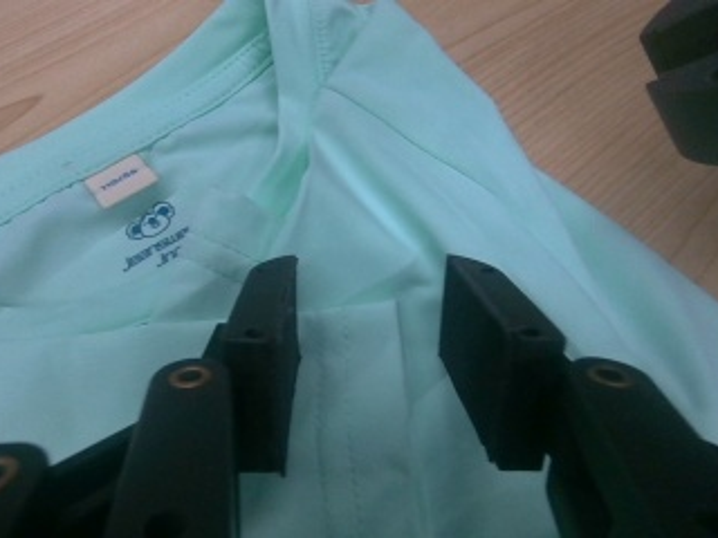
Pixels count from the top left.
### How far is point (120,462) from where the picture was taken? Reply in plain English.
Approximately 6 cm.

### What distance is there between point (463,133) and point (297,200)? Reply in plain English.
It's about 4 cm.

### Roughly how far is point (342,288) from point (99,496) in the actual scene? Reply in plain English.
It's about 6 cm.

### Need depth of point (59,355) from the camera. Reply in plain English.
Its depth is about 9 cm.

### What's nearer the camera in this picture, point (297,200) or point (218,97)? Reply in plain English.
Point (297,200) is in front.

